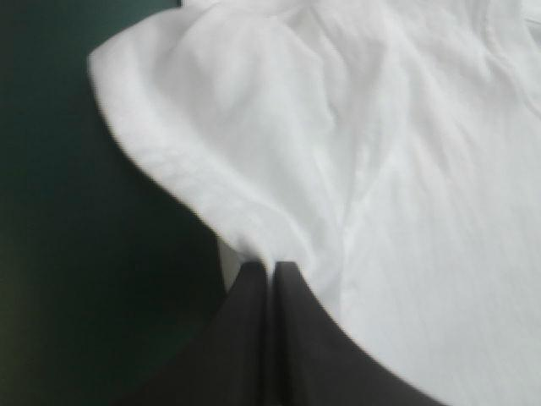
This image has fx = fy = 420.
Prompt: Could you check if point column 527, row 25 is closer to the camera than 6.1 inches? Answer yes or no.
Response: no

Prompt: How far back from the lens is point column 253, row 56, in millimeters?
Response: 193

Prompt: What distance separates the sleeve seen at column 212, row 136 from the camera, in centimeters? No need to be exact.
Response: 18

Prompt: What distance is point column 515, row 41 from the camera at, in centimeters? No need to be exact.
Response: 25

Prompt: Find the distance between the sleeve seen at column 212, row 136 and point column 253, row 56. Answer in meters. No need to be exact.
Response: 0.04

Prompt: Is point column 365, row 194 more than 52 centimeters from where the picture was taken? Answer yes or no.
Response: no

